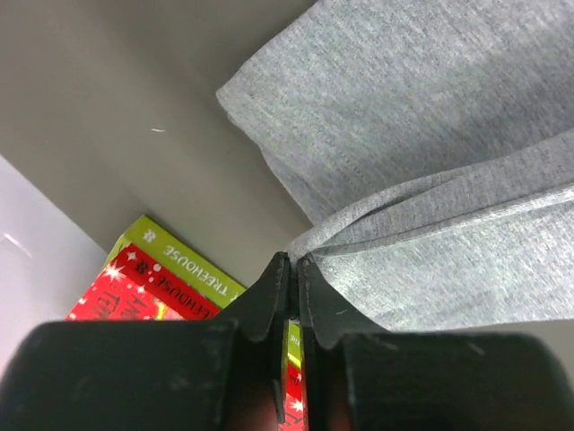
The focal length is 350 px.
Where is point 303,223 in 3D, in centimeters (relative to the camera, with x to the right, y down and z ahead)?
(0.6, 0.4, 18.9)

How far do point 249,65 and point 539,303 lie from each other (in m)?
0.17

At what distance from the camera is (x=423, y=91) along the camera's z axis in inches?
5.24

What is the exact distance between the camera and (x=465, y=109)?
0.13 m

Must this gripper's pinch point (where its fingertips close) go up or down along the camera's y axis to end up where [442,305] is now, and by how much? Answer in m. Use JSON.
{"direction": "down", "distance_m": 0.026}

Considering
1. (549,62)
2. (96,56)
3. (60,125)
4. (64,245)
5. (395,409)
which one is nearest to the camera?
(395,409)

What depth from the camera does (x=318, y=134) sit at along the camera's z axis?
0.492ft

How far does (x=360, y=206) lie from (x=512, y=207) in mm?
59

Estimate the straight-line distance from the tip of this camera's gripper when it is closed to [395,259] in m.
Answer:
0.05

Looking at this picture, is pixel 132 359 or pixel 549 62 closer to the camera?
pixel 132 359

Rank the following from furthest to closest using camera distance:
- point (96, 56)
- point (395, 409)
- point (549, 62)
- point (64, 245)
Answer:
point (64, 245), point (96, 56), point (549, 62), point (395, 409)

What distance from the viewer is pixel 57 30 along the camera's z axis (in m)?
0.16

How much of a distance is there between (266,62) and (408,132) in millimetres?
64

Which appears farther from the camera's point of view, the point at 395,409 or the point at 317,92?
the point at 317,92

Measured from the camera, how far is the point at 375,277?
0.17 meters

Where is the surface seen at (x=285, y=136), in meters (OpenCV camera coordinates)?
(-0.003, -0.034, 0.151)

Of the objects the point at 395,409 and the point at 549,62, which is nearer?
the point at 395,409

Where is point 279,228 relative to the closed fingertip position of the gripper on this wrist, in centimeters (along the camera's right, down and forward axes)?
(-0.8, -1.2, 4.6)

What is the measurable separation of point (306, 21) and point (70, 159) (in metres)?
0.17

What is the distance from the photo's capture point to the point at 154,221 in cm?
21.8

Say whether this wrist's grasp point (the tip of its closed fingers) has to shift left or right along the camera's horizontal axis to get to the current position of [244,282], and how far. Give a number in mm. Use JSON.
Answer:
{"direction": "left", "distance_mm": 32}

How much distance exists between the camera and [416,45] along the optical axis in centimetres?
12.5

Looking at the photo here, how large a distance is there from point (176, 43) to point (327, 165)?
85mm

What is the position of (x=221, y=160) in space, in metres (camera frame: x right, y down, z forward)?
(-0.036, -0.029, 0.181)

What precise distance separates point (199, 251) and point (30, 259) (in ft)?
0.52

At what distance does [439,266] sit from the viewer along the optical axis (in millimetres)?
162

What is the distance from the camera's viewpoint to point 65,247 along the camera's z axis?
0.26m
